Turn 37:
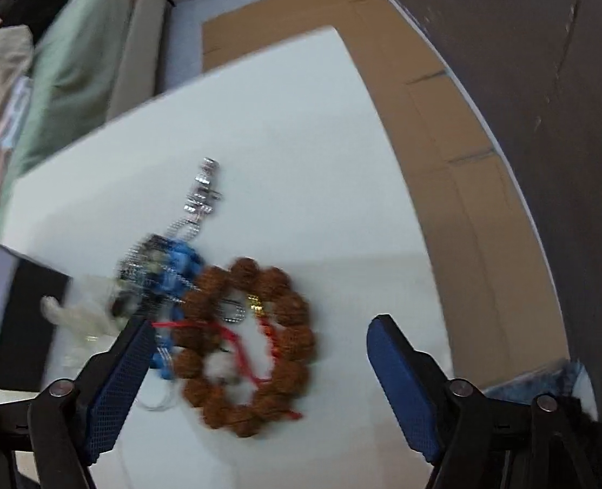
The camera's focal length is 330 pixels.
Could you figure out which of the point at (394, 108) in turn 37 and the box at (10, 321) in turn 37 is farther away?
The point at (394, 108) in turn 37.

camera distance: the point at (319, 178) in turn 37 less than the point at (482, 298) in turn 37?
Yes.

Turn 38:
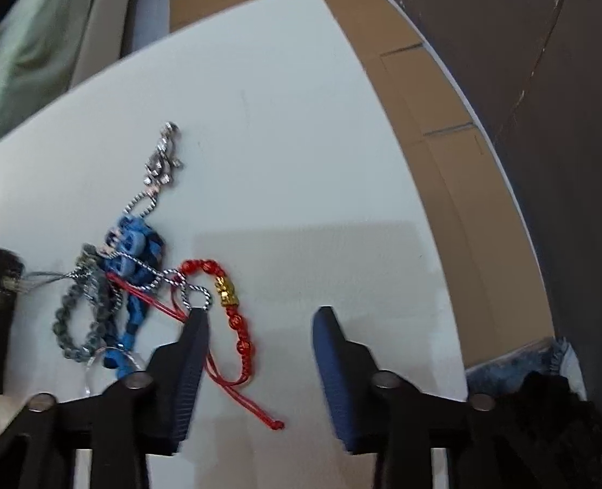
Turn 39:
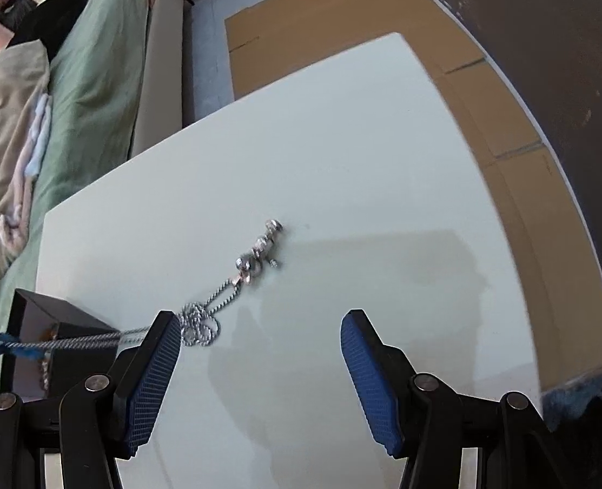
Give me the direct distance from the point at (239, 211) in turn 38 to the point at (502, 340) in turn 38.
55.2 centimeters.

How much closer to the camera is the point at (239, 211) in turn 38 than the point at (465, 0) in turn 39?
41.4 centimeters.

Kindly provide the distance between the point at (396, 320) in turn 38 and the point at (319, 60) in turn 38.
15.0 centimeters.

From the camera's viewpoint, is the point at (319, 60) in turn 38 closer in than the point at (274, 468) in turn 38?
No.

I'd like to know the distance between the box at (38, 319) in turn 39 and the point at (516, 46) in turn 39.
88.2 centimeters.

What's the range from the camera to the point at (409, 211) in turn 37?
17.8 centimeters.

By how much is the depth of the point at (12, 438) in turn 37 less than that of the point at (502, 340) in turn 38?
45.5 centimeters.

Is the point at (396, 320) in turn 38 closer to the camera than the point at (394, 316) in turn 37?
Yes.

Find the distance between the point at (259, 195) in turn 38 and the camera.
16.5 centimeters.

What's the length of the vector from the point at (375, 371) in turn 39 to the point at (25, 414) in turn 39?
9.7 centimeters.

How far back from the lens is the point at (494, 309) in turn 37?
53.0 centimeters.

